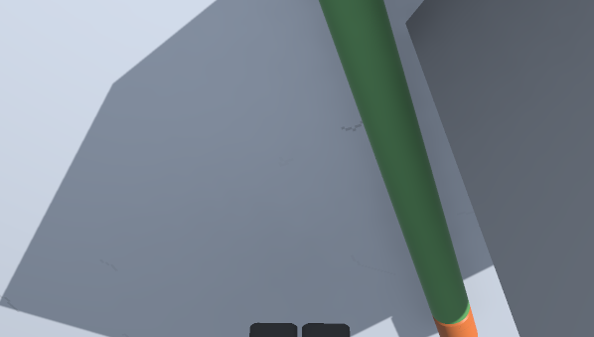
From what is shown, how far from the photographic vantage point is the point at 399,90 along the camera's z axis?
88 millimetres

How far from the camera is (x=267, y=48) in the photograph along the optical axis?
0.090 meters

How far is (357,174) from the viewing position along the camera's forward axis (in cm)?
10.8

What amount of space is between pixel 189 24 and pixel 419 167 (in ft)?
0.139

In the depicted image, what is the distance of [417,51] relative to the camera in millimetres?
82

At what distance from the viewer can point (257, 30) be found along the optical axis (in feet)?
0.290

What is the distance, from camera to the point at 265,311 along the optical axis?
13.5 centimetres

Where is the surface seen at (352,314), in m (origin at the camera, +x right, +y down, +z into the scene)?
(0.012, 0.033, 0.137)

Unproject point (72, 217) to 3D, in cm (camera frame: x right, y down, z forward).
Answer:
(-4.2, 0.9, 11.3)

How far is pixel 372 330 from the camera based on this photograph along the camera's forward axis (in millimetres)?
142

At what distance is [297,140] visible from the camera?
103mm

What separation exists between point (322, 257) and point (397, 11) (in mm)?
55

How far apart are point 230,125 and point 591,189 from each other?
0.204 feet
